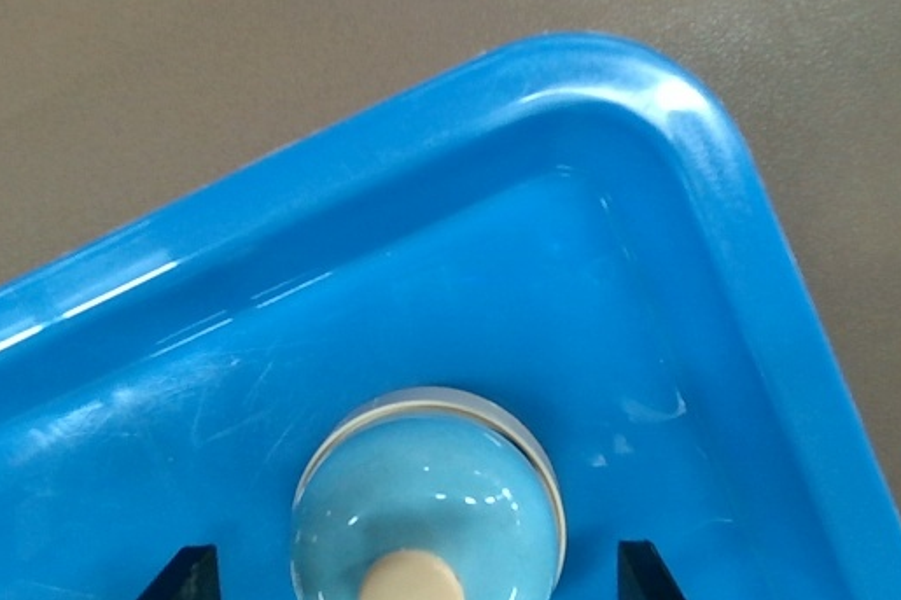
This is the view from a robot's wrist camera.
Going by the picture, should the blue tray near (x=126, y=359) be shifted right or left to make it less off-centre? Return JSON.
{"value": "right"}
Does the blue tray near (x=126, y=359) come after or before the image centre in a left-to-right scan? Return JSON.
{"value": "before"}
